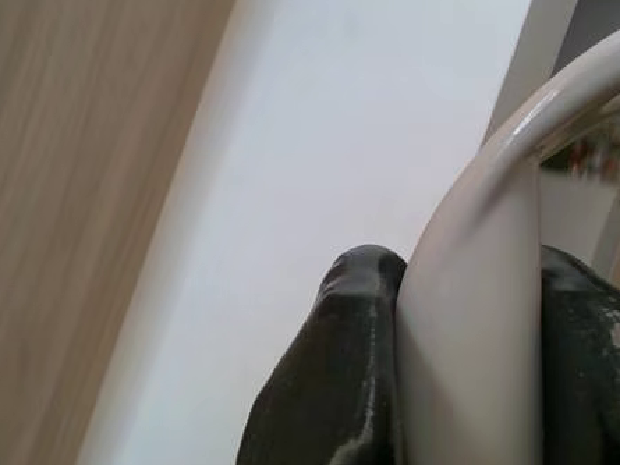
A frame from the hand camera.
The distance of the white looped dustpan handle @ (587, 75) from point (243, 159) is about 28.1 inches.
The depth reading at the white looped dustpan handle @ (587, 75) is 2.5 inches.
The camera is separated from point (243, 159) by 30.1 inches.
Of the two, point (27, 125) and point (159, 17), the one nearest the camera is point (27, 125).
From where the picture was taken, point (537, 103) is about 2.7 inches away.
